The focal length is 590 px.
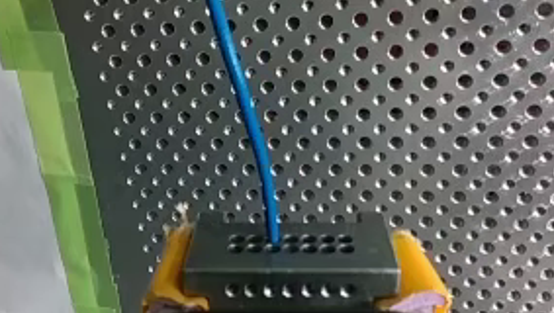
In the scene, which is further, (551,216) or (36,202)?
(36,202)

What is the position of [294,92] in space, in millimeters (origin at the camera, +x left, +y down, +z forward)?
(-11, -41, 377)

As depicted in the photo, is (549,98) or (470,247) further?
(470,247)

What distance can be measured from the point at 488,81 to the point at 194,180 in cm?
20.7

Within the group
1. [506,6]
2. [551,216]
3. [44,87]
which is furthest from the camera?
[44,87]

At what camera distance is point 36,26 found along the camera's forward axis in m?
0.388

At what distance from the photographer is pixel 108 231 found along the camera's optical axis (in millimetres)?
459

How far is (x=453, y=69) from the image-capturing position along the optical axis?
1.154 ft

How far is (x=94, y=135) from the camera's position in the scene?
42.0 cm

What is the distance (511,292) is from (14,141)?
0.377 meters

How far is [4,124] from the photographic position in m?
0.432

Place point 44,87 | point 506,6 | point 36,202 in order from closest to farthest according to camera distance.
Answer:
point 506,6 → point 44,87 → point 36,202

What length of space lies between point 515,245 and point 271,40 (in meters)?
0.215

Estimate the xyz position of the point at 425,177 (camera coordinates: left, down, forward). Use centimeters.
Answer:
(-9.8, 1.4, 38.7)

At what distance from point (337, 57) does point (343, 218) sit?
119 mm

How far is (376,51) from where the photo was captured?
0.354 metres

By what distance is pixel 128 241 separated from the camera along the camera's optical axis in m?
0.460

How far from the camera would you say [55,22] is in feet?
1.261

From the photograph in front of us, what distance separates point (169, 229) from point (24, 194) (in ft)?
0.386

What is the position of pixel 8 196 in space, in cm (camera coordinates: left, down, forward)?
(21.1, 3.2, 46.6)

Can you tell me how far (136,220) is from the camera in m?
0.448

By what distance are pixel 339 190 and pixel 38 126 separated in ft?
0.721

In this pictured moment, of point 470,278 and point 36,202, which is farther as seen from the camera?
point 36,202
